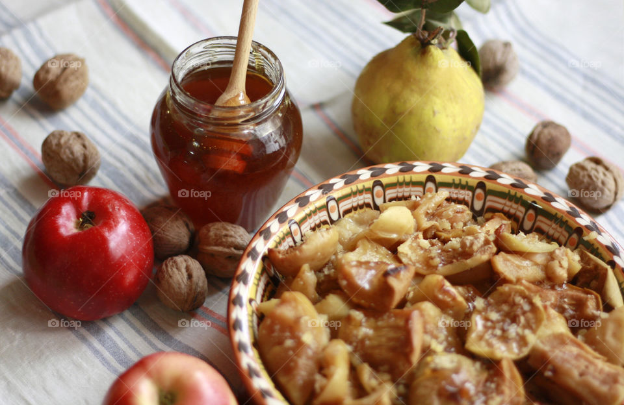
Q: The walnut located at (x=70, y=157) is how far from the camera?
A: 53.1 centimeters
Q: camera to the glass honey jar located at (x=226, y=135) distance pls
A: 48.4 centimeters
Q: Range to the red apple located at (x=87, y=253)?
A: 46.9 centimeters
